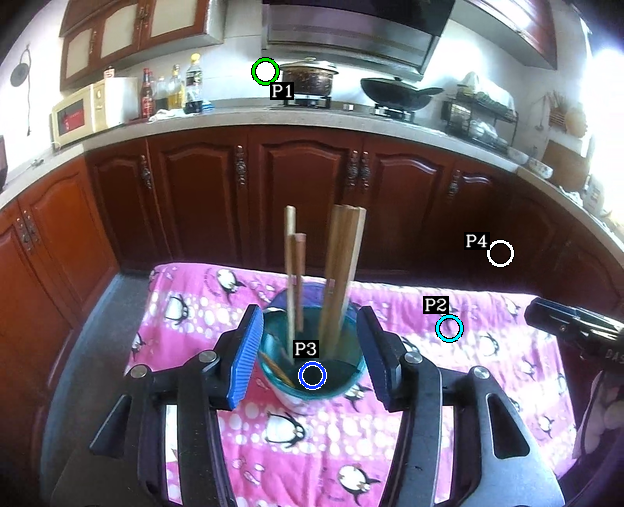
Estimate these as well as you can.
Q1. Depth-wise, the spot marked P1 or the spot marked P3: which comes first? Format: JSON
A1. {"result": "spot marked P3"}

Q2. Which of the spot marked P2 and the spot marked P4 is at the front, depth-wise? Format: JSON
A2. {"result": "spot marked P2"}

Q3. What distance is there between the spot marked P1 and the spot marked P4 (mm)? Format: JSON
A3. {"result_mm": 1528}

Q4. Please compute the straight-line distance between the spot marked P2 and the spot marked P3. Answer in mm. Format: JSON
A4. {"result_mm": 280}

